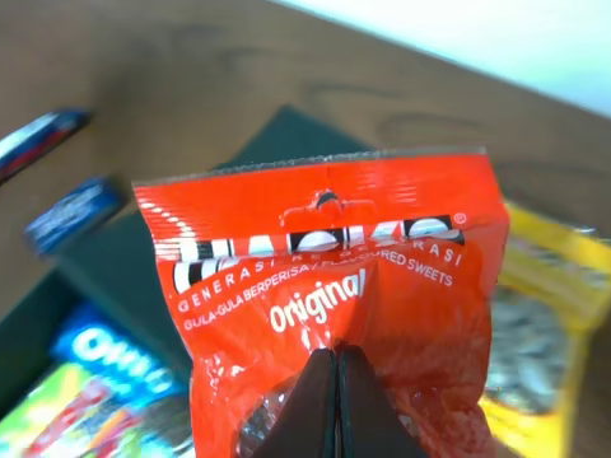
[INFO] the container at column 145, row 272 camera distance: 295 millimetres
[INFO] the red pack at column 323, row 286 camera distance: 99 millimetres
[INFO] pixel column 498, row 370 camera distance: 271 millimetres
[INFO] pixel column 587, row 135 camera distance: 361 millimetres
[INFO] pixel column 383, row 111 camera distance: 406 millimetres
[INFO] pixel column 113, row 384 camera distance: 304 millimetres
